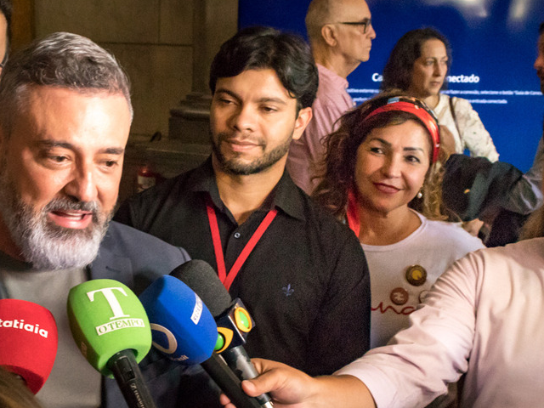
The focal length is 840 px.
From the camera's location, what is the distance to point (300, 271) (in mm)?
2082

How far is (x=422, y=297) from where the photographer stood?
7.43ft

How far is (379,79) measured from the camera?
15.1 ft

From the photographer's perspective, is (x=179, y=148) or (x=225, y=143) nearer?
(x=225, y=143)

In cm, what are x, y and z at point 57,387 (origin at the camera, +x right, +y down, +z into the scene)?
(-38, 32, 145)

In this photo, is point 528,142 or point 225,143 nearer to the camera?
point 225,143

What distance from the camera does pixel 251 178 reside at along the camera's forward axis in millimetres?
2218

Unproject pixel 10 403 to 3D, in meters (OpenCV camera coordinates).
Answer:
(-0.24, 0.19, 0.76)

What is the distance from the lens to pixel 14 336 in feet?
3.87

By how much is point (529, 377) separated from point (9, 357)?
3.35 ft

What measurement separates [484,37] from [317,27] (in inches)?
36.6

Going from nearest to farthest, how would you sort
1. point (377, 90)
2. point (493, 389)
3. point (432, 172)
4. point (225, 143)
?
point (493, 389), point (225, 143), point (432, 172), point (377, 90)

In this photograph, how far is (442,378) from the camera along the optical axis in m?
1.70

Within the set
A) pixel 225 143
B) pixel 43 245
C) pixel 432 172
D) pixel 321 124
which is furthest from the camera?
pixel 321 124

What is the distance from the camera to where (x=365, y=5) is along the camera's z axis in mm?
4414

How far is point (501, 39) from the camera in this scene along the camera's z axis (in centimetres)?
460

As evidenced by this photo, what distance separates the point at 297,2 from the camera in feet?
15.0

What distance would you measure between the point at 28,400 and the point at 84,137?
744 mm

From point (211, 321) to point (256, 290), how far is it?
2.55 ft

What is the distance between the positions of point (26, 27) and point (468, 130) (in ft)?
11.5

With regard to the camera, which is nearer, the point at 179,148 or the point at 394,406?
the point at 394,406

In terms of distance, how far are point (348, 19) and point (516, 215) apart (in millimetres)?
1378

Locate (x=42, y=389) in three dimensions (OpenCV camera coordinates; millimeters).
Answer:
(-406, 329, 1456)
